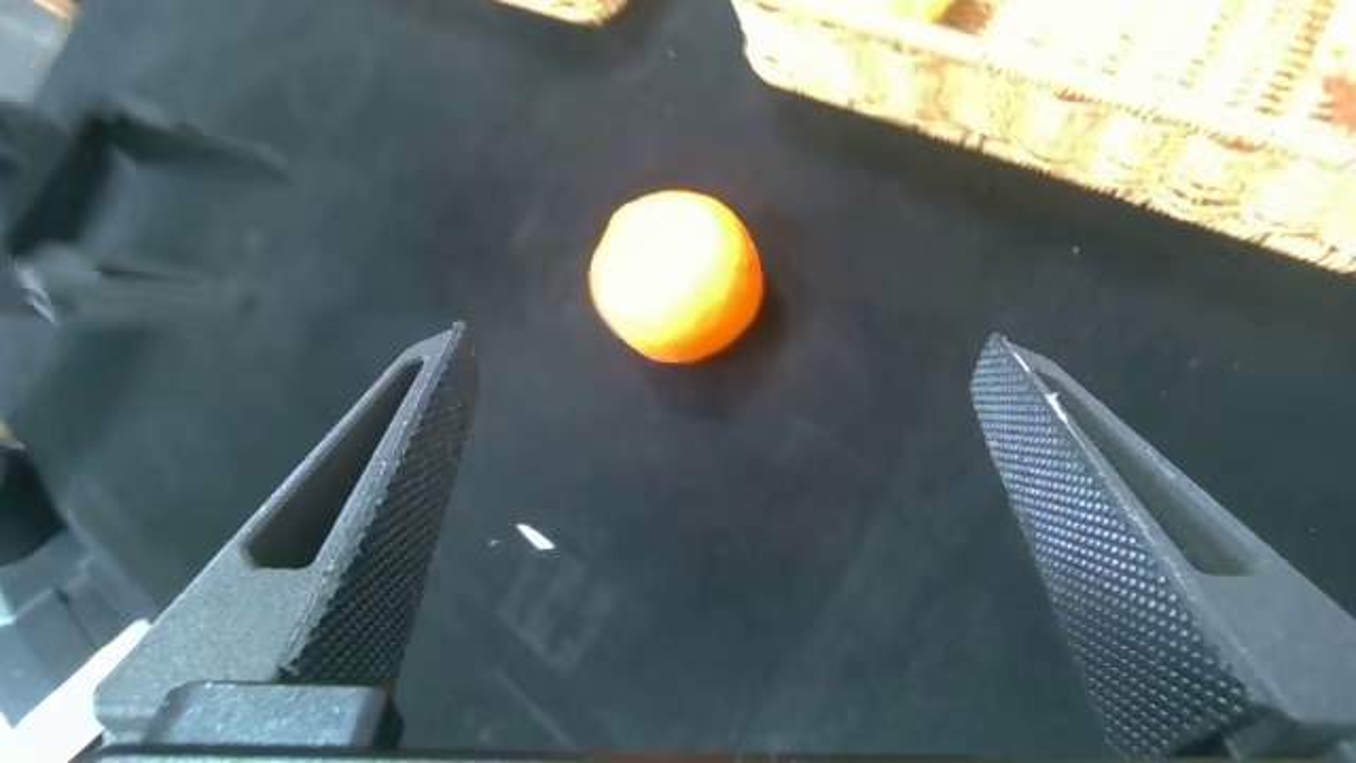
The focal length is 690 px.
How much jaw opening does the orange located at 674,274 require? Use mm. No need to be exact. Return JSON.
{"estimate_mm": 76}
